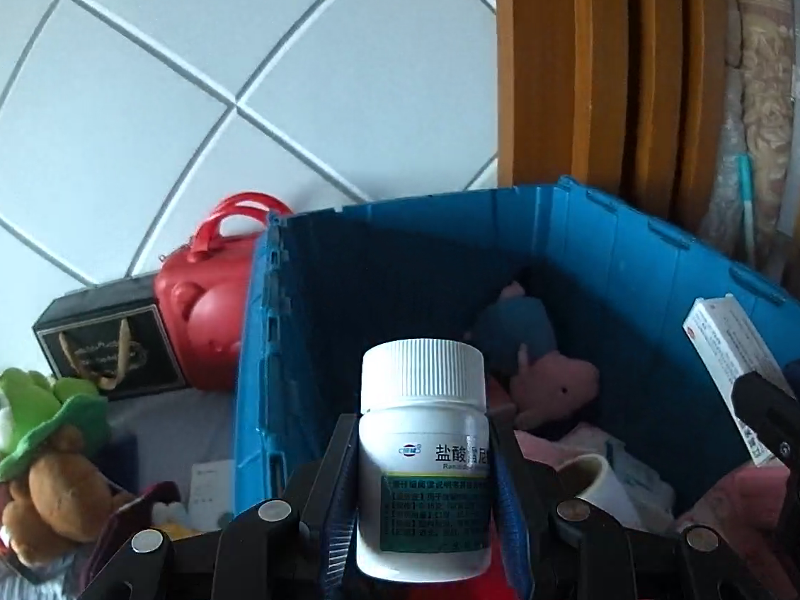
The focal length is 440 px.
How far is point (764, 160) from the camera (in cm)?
77.4
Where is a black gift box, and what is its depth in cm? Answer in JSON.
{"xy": [88, 317], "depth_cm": 55.9}
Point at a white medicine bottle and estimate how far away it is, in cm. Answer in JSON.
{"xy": [423, 425], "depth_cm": 9.7}
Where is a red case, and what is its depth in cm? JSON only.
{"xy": [203, 279], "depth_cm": 55.2}
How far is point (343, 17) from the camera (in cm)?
58.4
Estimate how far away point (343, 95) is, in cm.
65.2
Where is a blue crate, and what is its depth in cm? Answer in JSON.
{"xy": [356, 279], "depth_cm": 55.3}
